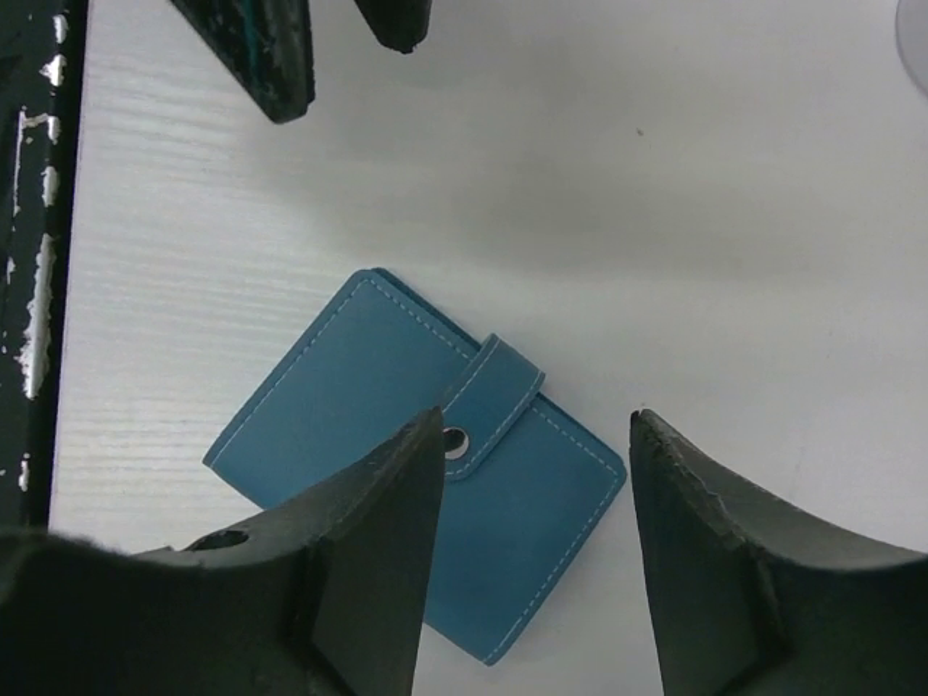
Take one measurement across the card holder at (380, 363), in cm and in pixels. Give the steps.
Physical size ≈ 10.3 cm
Opposite edges: (286, 356), (573, 558)
Size in the image = √((573 − 286)² + (558 − 356)²) = 351 px
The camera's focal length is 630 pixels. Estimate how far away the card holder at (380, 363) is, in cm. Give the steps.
Depth = focal length × physical size / size in the image = 630 × 10.3 / 351 = 18.5 cm
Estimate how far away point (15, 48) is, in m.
0.179
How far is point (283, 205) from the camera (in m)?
0.193
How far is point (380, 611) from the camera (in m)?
0.088
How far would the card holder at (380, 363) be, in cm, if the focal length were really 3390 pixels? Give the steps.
Depth = focal length × physical size / size in the image = 3390 × 10.3 / 351 = 99.5 cm
